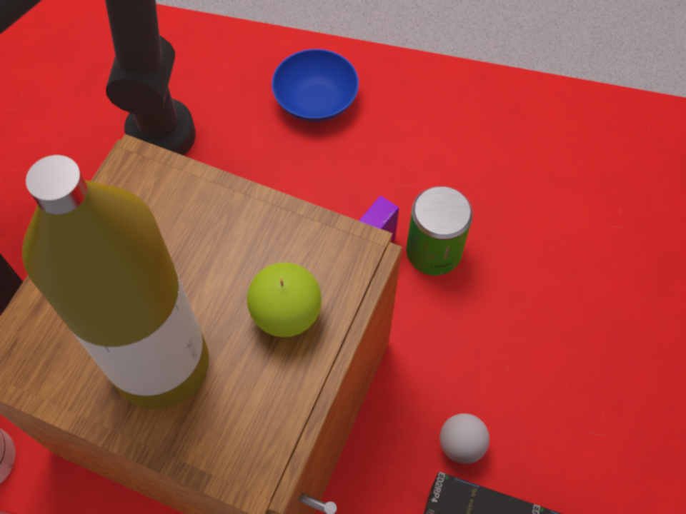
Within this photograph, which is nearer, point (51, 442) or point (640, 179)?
point (51, 442)

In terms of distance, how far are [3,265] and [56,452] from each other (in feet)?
0.759

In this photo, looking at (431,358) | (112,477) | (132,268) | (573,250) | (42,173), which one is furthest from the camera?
(573,250)

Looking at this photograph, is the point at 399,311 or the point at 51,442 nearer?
the point at 51,442

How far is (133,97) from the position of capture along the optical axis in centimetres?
102.8

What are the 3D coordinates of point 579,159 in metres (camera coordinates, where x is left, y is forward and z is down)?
(-0.332, 1.155, -0.137)

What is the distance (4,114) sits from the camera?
46.82 inches

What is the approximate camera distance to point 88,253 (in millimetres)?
499

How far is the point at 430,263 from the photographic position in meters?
1.040

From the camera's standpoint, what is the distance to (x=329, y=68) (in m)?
1.206

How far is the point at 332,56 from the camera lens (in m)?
1.193

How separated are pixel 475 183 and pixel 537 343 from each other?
0.244 metres

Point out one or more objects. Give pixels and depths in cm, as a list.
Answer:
- bottle (113, 284): 51.6 cm
- can (438, 230): 97.9 cm

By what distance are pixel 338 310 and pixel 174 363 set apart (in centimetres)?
17.6

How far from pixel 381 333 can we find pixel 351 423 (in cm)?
12.1

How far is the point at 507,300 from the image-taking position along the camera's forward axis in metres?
1.058

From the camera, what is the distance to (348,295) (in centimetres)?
77.6

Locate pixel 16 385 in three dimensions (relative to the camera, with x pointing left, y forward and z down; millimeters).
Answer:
(292, 735, 115)
